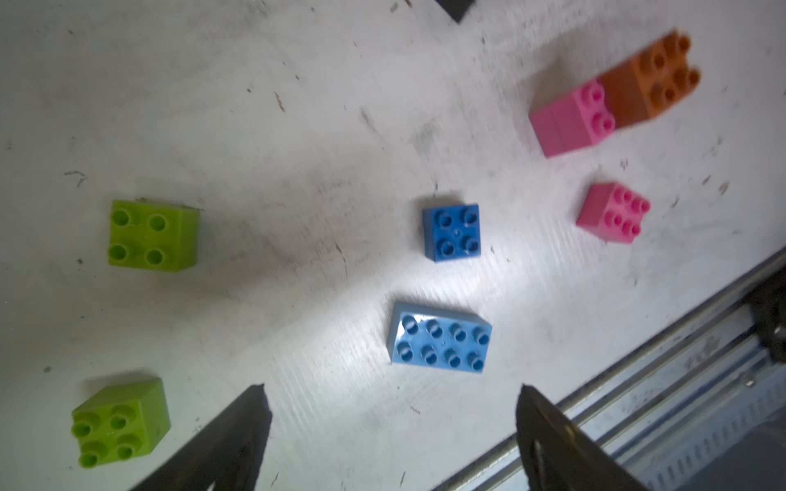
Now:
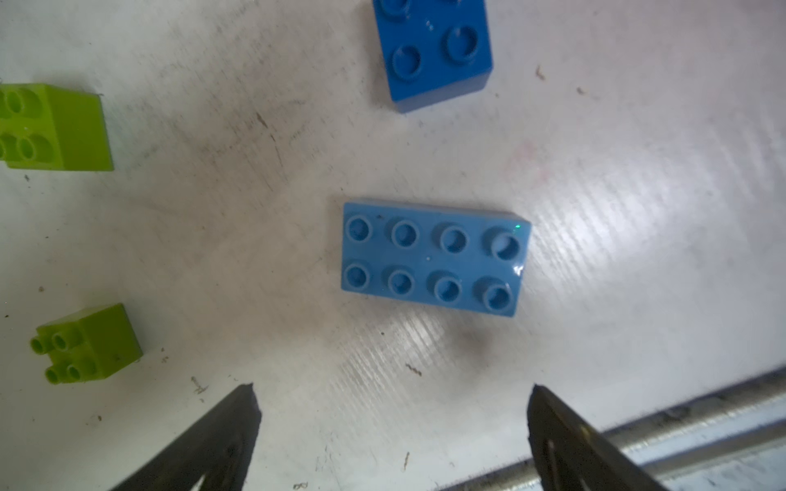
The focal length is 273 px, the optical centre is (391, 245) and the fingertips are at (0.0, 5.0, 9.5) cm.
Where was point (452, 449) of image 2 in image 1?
[433, 463]
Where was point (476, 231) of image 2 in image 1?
[469, 329]
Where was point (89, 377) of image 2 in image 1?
[134, 454]
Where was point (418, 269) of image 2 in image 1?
[440, 349]
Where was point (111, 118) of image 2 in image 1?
[205, 227]
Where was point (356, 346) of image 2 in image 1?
[378, 399]
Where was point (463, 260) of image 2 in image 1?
[462, 344]
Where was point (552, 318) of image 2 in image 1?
[493, 372]
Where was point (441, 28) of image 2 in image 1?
[461, 234]
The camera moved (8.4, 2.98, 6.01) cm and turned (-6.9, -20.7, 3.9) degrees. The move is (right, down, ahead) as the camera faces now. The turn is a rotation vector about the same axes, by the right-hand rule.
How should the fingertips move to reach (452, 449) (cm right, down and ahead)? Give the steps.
Same point in image 1: (433, 463)
Lens distortion: small
Corrected for the turn = (433, 463) rotated by (6.9, 20.7, -3.9) degrees = (551, 432)
Shift in x = 551 - 452 = 99 px
Pixels from centre = 551 - 391 = 160 px
Depth = (focal length × move right - pixels from centre × move ahead) / shift = (273 × 8.4 - 160 × 6.01) / 99 = (2293.2 - 961.6) / 99 = 1331.6 / 99 = 13.5 cm
Right of the camera ≈ 3.0 cm
Down from the camera ≈ 9.5 cm
From the fingertips = (right, down, depth) - fingertips = (3.0, 9.5, 13.5) - (0.0, 5.0, 9.5) = (3.0, 4.5, 4.0) cm
Between the fingers? no
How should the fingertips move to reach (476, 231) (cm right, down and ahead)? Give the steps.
Same point in image 1: (469, 329)
Lens distortion: small
Corrected for the turn = (469, 329) rotated by (6.9, 20.7, -3.9) degrees = (595, 297)
Shift in x = 595 - 476 = 119 px
Pixels from centre = 595 - 391 = 204 px
Depth = (focal length × move right - pixels from centre × move ahead) / shift = (273 × 8.4 - 204 × 6.01) / 119 = (2293.2 - 1226.04) / 119 = 1067.16 / 119 = 9.0 cm
Right of the camera = (x - centre x) × depth / focal length = (476 - 391) × 9.0 / 273 = 2.8 cm
Down from the camera = (y - centre y) × depth / focal length = (231 - 245) × 9.0 / 273 = -0.5 cm
From the fingertips = (right, down, depth) - fingertips = (2.8, -0.5, 9.0) - (0.0, 5.0, 9.5) = (2.8, -5.5, -0.5) cm
Between the fingers? no
